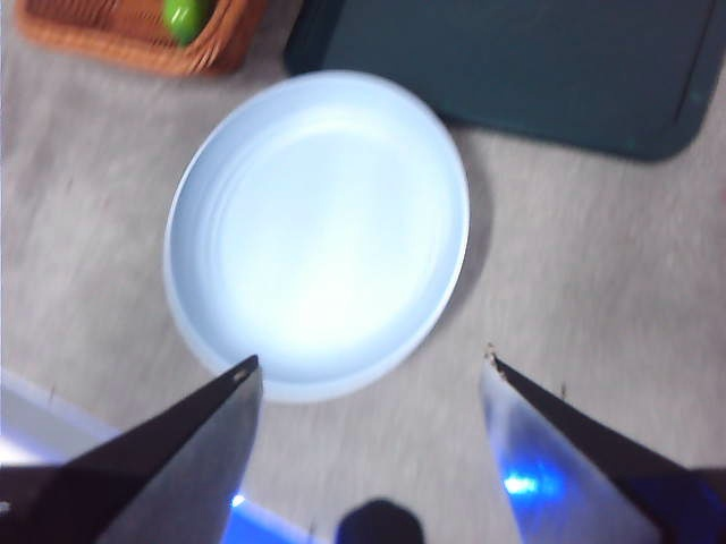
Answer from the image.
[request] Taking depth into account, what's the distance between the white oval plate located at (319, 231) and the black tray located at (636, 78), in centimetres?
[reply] 20.8 cm.
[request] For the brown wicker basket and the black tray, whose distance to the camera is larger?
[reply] The brown wicker basket.
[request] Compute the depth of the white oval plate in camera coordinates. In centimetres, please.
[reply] 33.4 cm.
